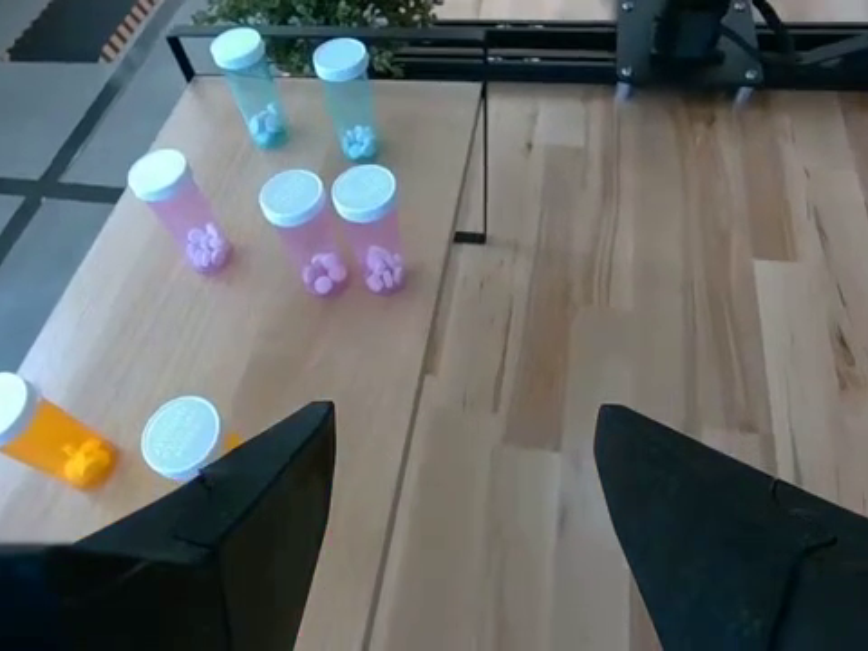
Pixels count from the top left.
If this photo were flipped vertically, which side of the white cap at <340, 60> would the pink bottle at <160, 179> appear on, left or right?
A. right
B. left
B
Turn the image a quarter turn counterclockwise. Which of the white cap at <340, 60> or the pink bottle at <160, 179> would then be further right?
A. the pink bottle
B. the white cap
A
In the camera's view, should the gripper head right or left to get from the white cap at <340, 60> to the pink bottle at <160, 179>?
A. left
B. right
A
